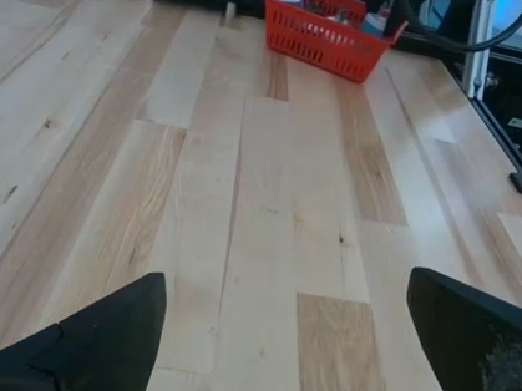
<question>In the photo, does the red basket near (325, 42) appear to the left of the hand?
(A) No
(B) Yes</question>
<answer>A</answer>
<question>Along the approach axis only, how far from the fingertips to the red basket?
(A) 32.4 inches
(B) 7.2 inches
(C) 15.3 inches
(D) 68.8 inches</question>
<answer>C</answer>
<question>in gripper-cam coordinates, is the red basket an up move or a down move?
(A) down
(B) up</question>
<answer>B</answer>
